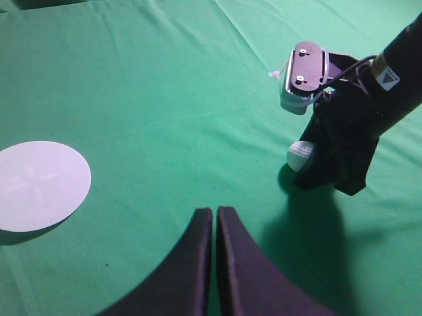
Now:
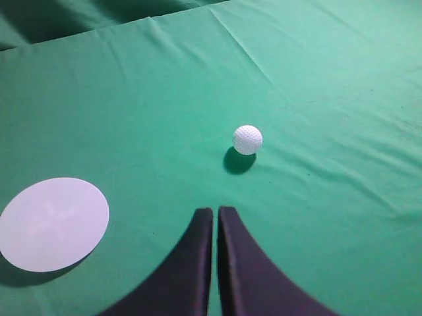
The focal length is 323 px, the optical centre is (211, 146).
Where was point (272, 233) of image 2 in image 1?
[256, 209]
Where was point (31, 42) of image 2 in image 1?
[22, 8]
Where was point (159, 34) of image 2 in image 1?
[155, 11]
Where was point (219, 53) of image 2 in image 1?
[215, 35]
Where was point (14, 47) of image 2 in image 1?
[4, 11]
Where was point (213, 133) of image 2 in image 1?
[204, 110]
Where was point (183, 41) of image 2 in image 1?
[179, 20]
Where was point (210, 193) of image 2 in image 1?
[196, 167]
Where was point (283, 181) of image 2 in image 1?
[270, 161]
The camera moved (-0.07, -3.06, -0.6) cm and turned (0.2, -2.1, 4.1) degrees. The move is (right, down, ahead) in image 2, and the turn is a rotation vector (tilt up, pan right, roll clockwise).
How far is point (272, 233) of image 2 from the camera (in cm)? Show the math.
In image 1: (256, 209)
Lens distortion: small
With the camera's turn undone = (256, 209) rotated by (-0.2, 2.1, -4.1) degrees = (273, 207)
Disparity in y = 207 - 233 = -26 px
Pixels from centre = 207 - 146 = 61 px
Depth = (focal length * move down - pixels from centre * move ahead) / disparity = (323 * (-3.06) - 61 * (-0.6)) / (-26) = (-988.38 - (-36.6)) / (-26) = -951.78 / (-26) = 36.6 cm
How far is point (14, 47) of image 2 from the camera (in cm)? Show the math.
In image 1: (4, 11)
Lens distortion: small
With the camera's turn undone = (4, 11) rotated by (-0.2, 2.1, -4.1) degrees = (12, 30)
Disparity in y = 30 - 47 = -17 px
Pixels from centre = 30 - 146 = -116 px
Depth = (focal length * move down - pixels from centre * move ahead) / disparity = (323 * (-3.06) - (-116) * (-0.6)) / (-17) = (-988.38 - 69.6) / (-17) = -1057.98 / (-17) = 62.2 cm
